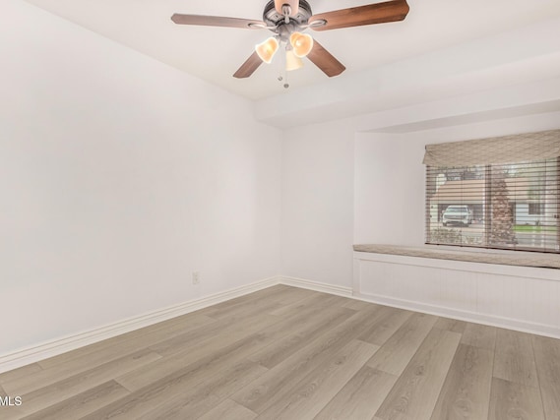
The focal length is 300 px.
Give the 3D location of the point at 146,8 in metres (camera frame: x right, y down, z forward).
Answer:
(-0.94, -1.41, 2.08)

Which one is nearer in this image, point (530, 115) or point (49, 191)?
point (49, 191)

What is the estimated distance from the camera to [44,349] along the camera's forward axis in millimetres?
2066

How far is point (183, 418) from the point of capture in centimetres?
153

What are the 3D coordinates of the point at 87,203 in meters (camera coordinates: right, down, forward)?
(-1.50, -0.05, 2.30)

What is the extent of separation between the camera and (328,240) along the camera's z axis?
3997 millimetres

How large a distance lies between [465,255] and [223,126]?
2897mm

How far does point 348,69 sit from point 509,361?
2.75 meters

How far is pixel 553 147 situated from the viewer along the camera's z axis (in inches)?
121

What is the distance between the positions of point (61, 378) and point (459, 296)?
3.40 metres

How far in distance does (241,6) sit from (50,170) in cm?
177

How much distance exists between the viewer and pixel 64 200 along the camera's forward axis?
2167 millimetres

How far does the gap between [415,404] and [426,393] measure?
147 mm

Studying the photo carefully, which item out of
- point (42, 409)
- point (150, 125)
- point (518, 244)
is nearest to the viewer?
point (42, 409)

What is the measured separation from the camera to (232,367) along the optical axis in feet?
6.71

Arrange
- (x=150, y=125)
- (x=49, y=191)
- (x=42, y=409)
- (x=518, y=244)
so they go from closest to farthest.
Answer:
(x=42, y=409)
(x=49, y=191)
(x=150, y=125)
(x=518, y=244)

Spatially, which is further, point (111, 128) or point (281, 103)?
point (281, 103)

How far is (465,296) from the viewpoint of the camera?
10.1ft

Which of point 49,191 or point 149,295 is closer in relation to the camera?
point 49,191

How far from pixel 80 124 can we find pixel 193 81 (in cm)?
127

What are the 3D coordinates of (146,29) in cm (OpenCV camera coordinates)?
(-104, -141, 232)

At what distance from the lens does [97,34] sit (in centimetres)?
236

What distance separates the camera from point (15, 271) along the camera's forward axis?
76.7 inches
